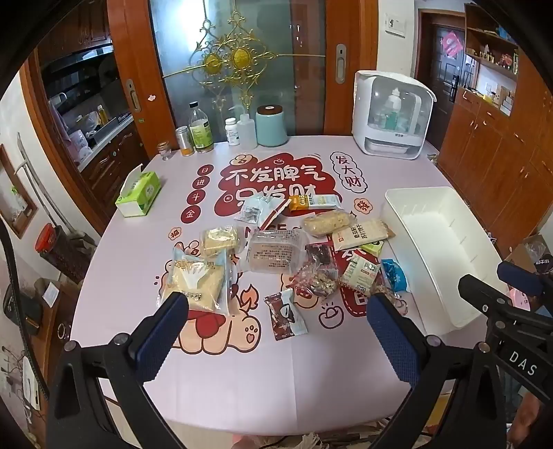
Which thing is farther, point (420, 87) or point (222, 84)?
point (222, 84)

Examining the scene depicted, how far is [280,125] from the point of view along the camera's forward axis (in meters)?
0.65

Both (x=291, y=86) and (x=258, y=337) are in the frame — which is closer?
(x=258, y=337)

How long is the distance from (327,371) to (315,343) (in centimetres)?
5.4

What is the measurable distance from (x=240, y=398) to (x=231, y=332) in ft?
0.38

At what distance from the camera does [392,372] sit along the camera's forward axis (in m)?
0.26

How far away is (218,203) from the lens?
0.53 meters

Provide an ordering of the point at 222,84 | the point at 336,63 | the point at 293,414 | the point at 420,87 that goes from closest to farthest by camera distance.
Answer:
the point at 293,414, the point at 420,87, the point at 336,63, the point at 222,84

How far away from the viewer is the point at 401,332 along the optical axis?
7.1 centimetres

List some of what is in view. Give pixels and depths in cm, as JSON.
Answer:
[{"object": "white cabinet", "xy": [392, 113], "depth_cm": 53.8}, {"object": "teal canister", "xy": [272, 125], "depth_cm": 64.3}]

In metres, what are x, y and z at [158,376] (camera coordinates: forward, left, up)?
(0.268, 0.203, -0.250)

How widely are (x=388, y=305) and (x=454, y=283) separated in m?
0.43

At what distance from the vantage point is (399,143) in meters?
0.58

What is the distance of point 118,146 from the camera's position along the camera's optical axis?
4.154 ft

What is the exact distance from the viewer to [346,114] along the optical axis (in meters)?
0.70

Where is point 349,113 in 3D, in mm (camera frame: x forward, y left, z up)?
(693, -290, 470)

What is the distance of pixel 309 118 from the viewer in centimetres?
74.8

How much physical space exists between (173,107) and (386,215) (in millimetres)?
820
